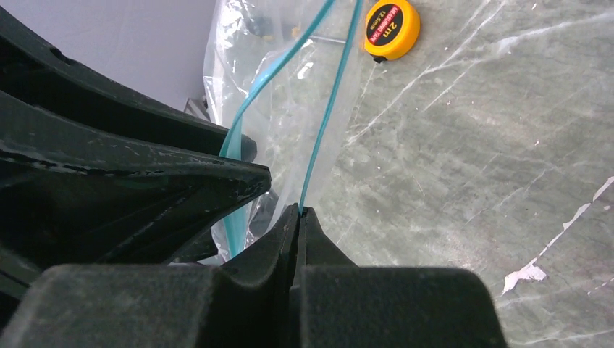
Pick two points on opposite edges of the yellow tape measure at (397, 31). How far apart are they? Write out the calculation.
Actual size ≈ 5.2 cm
Edges: (366, 31), (419, 31)
Size in pixels = 419 - 366 = 53 px
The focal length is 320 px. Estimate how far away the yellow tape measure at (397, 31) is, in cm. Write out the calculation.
Distance = focal length · actual size / size in pixels = 320 · 5.2 / 53 = 31.4 cm
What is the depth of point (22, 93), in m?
0.091
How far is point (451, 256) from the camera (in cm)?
27.1
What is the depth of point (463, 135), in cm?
26.8
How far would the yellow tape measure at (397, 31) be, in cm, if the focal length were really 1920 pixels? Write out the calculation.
Distance = focal length · actual size / size in pixels = 1920 · 5.2 / 53 = 188.4 cm
